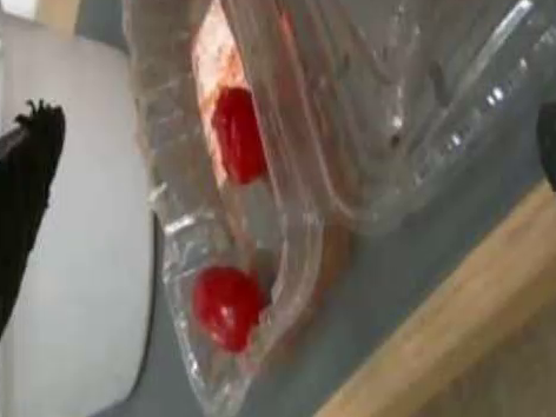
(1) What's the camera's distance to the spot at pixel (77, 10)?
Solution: Looks like 60.4cm.
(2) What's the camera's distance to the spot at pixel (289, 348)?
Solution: Looks like 22.2cm.
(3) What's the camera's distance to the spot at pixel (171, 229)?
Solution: Looks like 23.3cm.
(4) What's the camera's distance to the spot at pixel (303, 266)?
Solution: Looks like 17.0cm.
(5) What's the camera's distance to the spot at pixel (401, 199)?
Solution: Looks like 16.6cm.
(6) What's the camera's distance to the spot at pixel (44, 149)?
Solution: Looks like 11.5cm.
